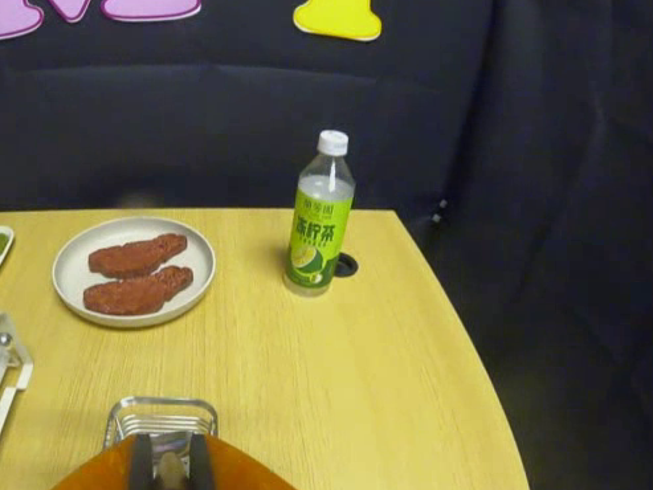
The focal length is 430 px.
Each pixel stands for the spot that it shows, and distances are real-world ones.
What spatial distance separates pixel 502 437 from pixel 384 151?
592 millimetres

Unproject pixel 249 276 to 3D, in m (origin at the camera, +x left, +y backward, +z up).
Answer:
(0.093, -0.523, -0.044)

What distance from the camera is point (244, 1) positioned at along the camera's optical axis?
1.817 ft

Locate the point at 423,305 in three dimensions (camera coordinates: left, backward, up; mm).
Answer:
(-125, -535, -82)

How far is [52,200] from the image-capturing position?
629 mm

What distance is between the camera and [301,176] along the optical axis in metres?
0.454

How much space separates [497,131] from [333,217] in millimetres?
546

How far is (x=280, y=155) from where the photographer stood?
0.731 metres

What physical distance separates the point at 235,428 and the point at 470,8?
855 millimetres

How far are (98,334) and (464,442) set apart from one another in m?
0.400

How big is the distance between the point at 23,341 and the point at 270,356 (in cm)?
26.7

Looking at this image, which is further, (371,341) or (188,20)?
(188,20)

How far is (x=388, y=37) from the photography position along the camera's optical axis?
26.30 inches

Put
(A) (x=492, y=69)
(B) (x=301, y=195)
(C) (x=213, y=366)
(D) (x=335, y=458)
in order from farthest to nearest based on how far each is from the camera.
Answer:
(A) (x=492, y=69) > (B) (x=301, y=195) > (C) (x=213, y=366) > (D) (x=335, y=458)

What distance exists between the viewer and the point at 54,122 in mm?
555

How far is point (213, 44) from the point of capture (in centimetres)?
57.9

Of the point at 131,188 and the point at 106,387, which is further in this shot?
the point at 131,188

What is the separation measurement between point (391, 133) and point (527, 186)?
11.45 inches

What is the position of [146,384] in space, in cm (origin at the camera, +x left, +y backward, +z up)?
(16.1, -36.1, -15.2)

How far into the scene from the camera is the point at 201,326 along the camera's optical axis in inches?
17.34

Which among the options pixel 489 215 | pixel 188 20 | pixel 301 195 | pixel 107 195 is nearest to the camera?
pixel 301 195

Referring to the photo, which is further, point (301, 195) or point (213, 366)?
point (301, 195)

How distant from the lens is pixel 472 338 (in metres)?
0.926
